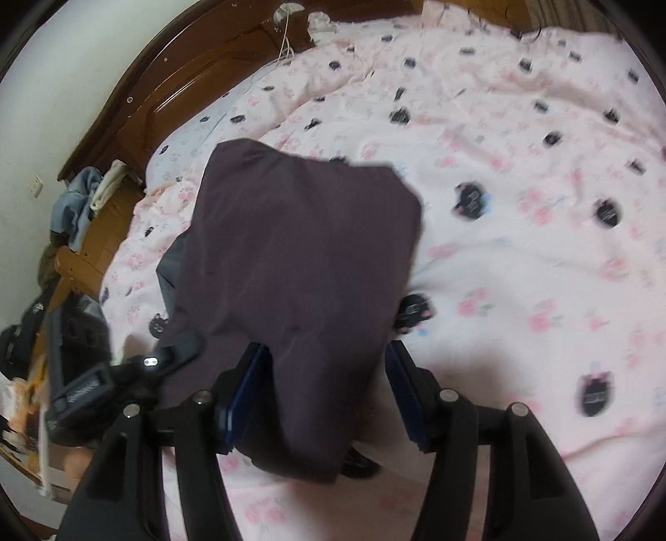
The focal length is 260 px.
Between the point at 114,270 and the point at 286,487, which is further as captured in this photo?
the point at 114,270

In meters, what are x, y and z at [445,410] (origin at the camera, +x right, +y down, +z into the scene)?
(0.036, 0.039, 0.063)

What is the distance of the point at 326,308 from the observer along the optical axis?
117mm

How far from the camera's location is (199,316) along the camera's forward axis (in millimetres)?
143

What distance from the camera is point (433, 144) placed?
0.601ft

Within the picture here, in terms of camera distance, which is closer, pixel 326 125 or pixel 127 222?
pixel 326 125

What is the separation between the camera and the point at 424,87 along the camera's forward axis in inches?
10.58

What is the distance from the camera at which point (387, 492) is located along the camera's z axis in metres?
0.083

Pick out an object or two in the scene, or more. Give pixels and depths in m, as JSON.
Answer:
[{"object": "bed", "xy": [520, 249], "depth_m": 0.112}, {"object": "purple-brown panel", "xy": [299, 257], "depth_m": 0.129}]

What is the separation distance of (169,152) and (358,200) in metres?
0.552

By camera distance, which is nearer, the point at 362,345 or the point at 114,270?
the point at 362,345

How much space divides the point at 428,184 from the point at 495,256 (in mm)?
73

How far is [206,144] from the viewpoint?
1.180ft

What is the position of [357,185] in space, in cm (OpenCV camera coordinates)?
(2.0, -5.7, 14.6)

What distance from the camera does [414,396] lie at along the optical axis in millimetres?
72

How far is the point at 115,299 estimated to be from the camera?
0.789 ft

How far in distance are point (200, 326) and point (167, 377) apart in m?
0.042

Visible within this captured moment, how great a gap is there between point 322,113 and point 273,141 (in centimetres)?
8.2
